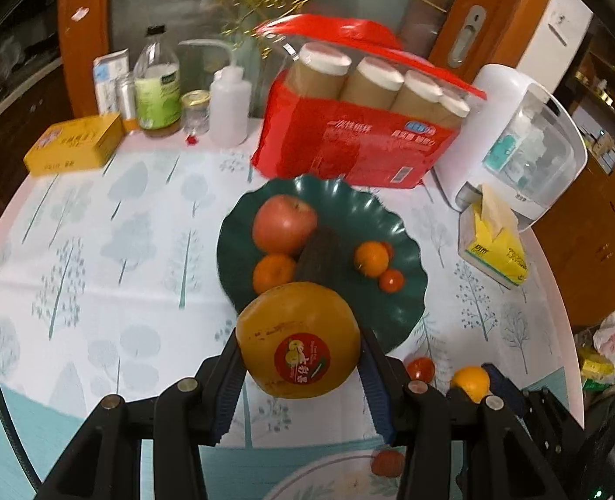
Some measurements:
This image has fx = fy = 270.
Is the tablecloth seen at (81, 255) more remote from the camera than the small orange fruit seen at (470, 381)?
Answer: yes
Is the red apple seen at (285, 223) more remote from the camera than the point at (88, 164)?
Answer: no
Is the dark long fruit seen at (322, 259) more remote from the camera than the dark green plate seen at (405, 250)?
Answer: no
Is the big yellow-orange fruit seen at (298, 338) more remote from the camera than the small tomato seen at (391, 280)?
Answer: no
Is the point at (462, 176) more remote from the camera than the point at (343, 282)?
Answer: yes
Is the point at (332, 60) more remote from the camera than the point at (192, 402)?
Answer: yes
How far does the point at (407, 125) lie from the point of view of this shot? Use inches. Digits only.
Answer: 11.9
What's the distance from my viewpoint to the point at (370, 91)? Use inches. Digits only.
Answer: 10.1
